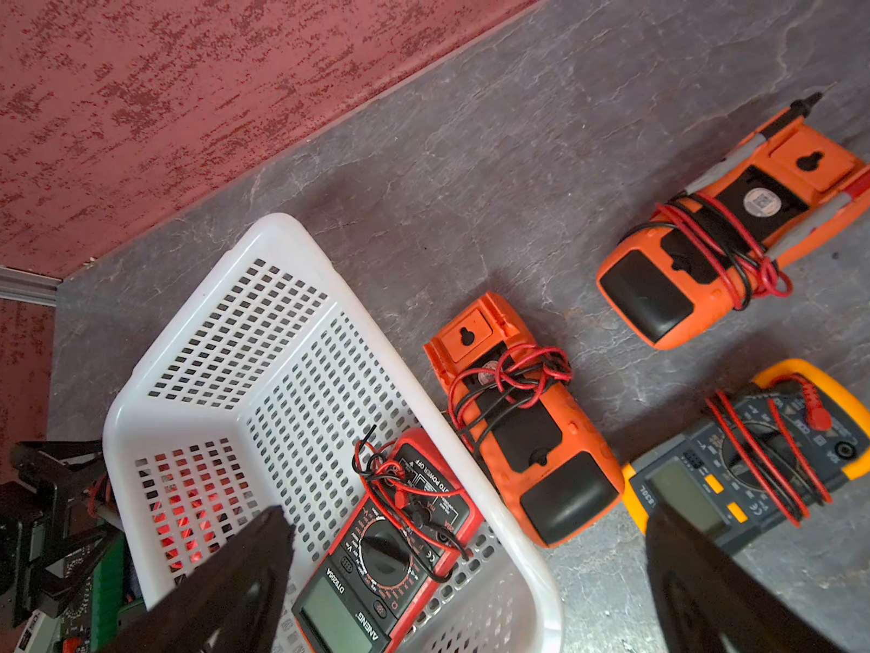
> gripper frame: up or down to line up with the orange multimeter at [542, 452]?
Move the gripper down.
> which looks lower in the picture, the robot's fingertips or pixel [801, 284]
The robot's fingertips are lower in the picture.
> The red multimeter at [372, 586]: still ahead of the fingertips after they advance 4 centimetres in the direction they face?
yes
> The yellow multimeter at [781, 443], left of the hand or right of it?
That's right.
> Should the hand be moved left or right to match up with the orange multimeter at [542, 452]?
Should be right.
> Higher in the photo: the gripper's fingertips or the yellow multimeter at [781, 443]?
The yellow multimeter at [781, 443] is higher in the photo.
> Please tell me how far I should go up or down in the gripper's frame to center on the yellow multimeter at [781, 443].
Move the gripper 6.7 centimetres down.
